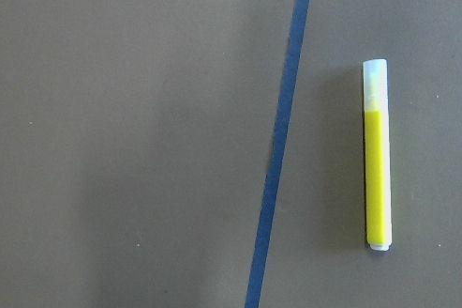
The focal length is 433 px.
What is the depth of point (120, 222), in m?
0.340
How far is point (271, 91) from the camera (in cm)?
32.2
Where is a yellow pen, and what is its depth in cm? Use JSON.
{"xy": [376, 156], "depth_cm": 30.3}
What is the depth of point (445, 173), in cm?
30.4
